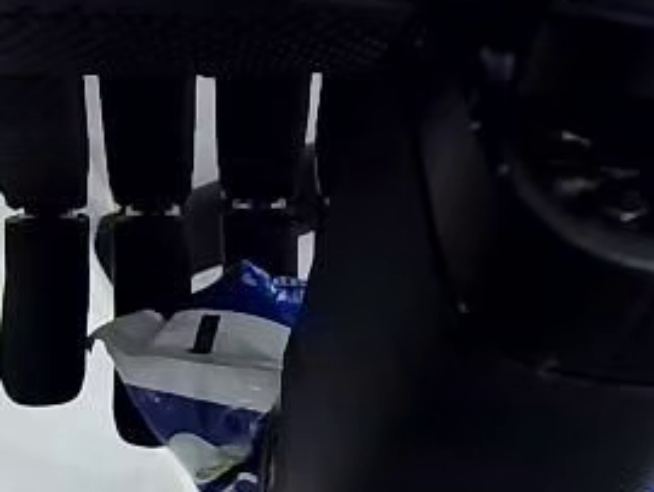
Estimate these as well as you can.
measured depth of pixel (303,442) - 72 millimetres
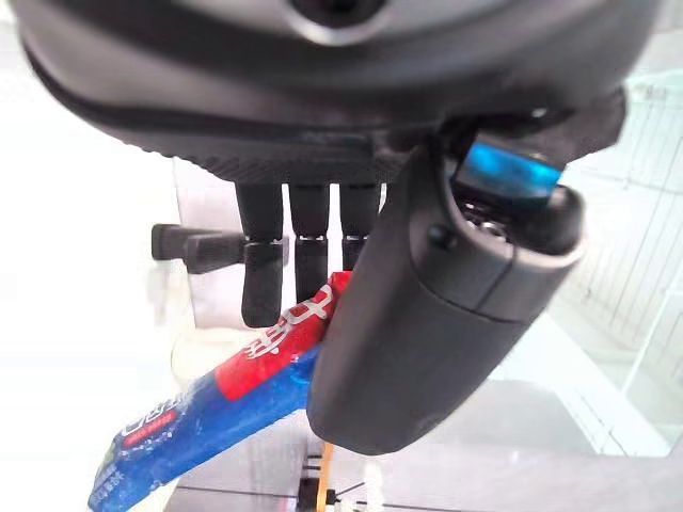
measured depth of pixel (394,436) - 75 millimetres
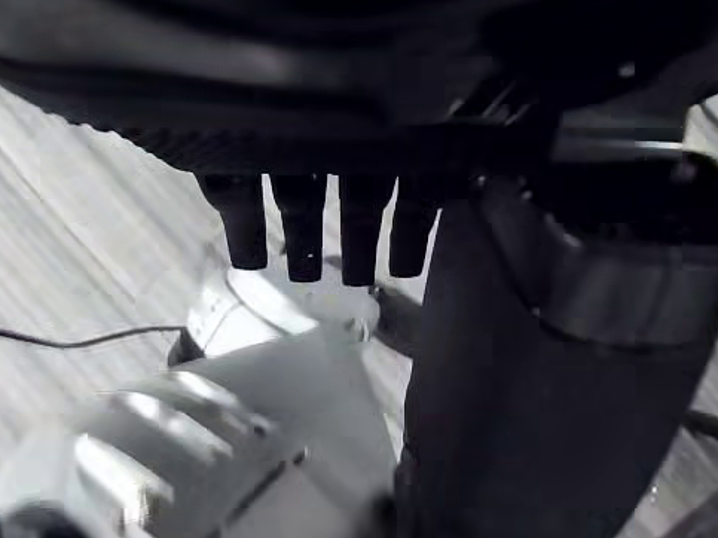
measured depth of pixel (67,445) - 117 millimetres
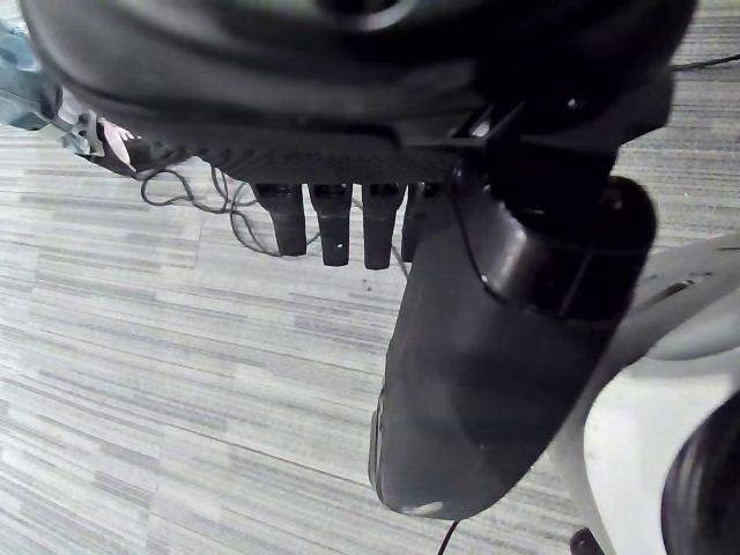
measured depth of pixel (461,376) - 63 millimetres
